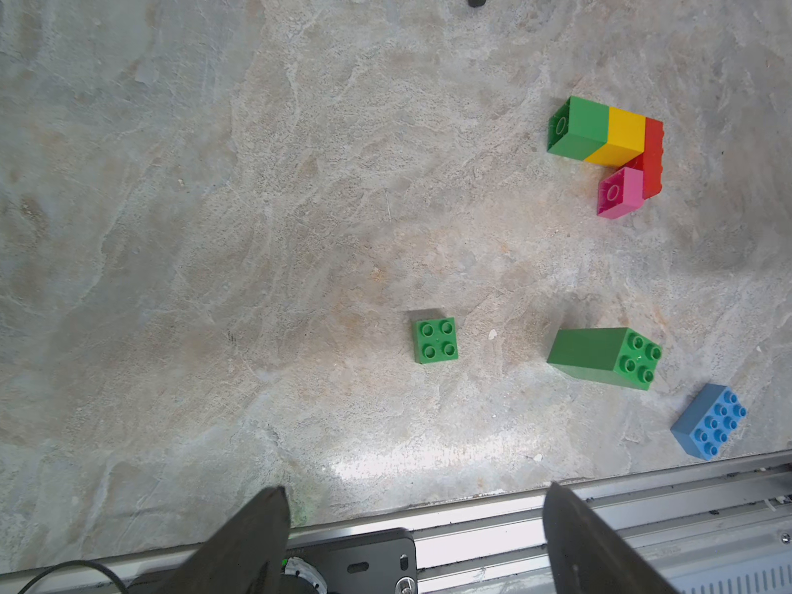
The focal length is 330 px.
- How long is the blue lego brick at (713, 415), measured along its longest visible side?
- Approximately 6.8 cm
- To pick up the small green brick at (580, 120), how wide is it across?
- Approximately 5.1 cm
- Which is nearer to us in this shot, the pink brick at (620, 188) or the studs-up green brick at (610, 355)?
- The studs-up green brick
